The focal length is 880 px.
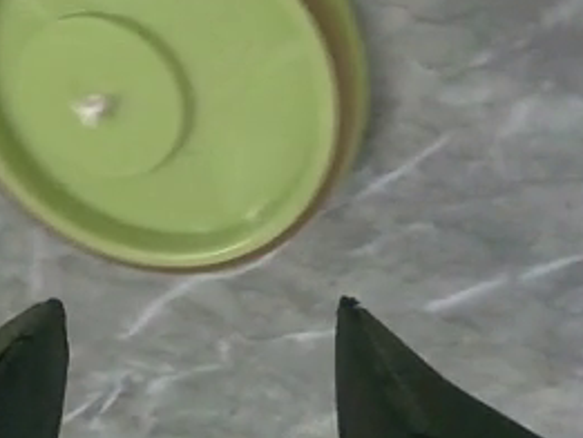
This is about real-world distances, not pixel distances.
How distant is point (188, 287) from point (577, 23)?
13.8 cm

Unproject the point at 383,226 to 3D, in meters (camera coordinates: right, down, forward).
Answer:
(0.025, 0.002, 0.250)

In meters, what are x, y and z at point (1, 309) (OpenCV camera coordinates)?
(-0.102, 0.032, 0.301)

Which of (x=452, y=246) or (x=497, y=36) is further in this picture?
(x=452, y=246)

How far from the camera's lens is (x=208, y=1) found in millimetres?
210

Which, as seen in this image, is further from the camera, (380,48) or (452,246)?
(452,246)

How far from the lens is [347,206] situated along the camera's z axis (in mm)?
248

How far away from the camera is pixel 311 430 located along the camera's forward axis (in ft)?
0.995

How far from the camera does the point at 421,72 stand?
221 mm

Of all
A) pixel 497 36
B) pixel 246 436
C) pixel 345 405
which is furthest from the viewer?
pixel 246 436

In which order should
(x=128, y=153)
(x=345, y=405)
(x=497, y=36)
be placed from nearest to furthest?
(x=345, y=405), (x=497, y=36), (x=128, y=153)

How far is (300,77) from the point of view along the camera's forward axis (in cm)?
21.7

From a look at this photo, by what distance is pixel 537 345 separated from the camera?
26.2 cm

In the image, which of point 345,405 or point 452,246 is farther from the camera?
point 452,246

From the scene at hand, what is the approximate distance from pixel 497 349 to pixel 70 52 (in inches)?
5.91

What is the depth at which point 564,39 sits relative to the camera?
210mm

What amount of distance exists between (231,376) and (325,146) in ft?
0.350

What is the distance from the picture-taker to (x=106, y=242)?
0.831 ft

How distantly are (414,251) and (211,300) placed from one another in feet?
0.223

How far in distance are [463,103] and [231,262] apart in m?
0.078

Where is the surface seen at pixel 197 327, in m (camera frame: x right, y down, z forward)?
(-0.031, 0.035, 0.287)

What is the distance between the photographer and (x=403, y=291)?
261mm

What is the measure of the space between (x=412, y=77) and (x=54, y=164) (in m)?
0.103
